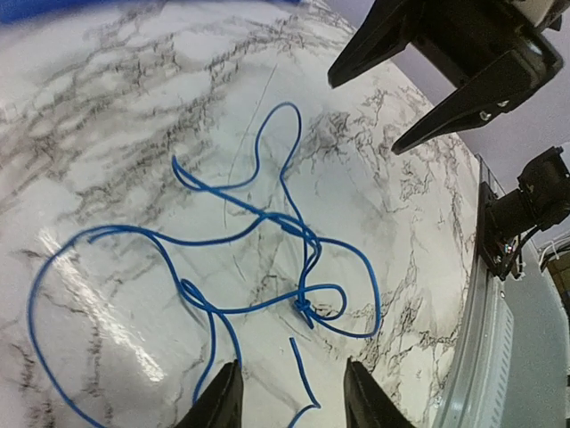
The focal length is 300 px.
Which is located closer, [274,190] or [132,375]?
[132,375]

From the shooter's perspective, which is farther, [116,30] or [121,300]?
[116,30]

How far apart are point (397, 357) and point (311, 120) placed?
0.195m

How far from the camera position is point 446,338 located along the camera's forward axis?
0.702 ft

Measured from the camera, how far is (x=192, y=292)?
0.437 ft

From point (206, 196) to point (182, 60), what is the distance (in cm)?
12.3

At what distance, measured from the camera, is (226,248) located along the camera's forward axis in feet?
0.502

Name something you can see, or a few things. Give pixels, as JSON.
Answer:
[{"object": "blue wires", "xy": [303, 308]}]

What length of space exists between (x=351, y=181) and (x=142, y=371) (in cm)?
19.5

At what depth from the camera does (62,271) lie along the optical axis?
0.104m

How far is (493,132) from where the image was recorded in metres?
0.499

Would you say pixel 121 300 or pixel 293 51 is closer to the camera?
pixel 121 300

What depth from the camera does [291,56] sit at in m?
0.286

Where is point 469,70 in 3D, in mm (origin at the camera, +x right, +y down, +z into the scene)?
(103, -86, 138)

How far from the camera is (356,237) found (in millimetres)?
208

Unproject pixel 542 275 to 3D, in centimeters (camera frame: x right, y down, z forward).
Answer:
(55.0, 12.2, 48.9)

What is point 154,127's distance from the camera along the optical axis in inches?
6.34

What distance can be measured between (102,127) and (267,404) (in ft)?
0.561
